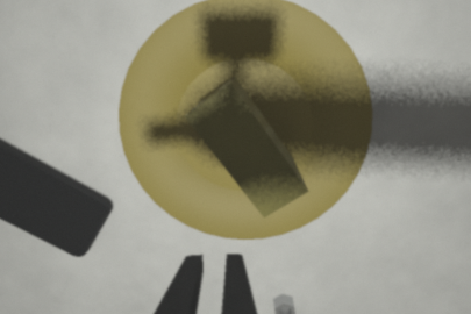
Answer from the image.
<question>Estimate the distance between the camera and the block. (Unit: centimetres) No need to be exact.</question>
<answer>15 centimeters</answer>
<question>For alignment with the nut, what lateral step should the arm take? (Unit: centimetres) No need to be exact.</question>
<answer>5 centimeters to the right</answer>
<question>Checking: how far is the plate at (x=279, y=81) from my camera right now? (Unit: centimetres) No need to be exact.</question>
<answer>19 centimeters</answer>
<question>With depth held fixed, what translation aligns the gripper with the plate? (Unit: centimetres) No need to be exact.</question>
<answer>4 centimeters to the right and 4 centimeters up</answer>
